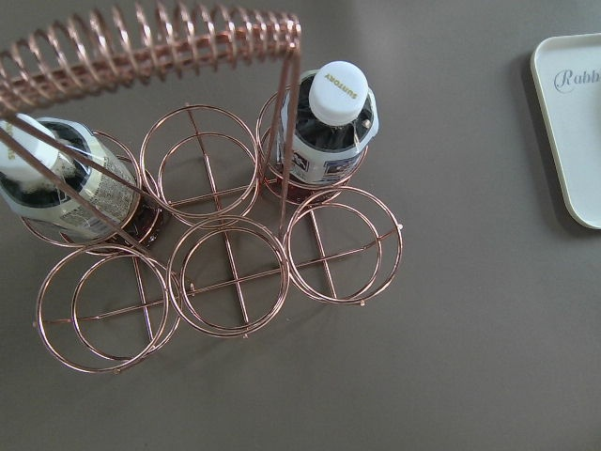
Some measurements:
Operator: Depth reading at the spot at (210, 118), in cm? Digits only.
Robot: 44.2
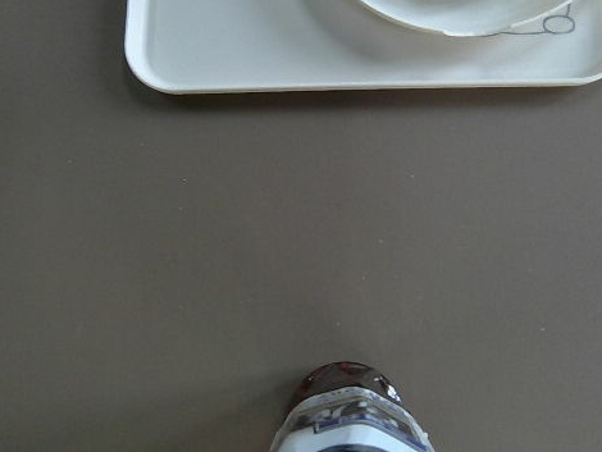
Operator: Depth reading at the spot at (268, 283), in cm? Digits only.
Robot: 35.3
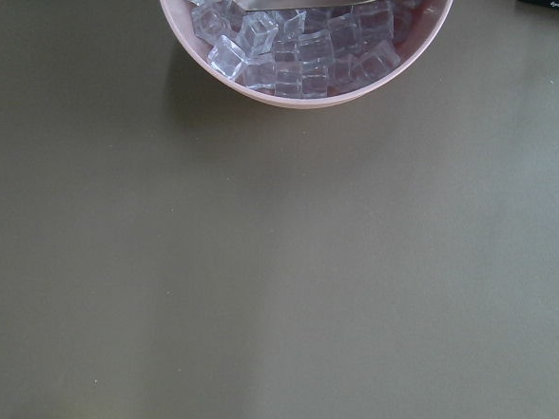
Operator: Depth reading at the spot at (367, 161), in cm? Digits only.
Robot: 36.9
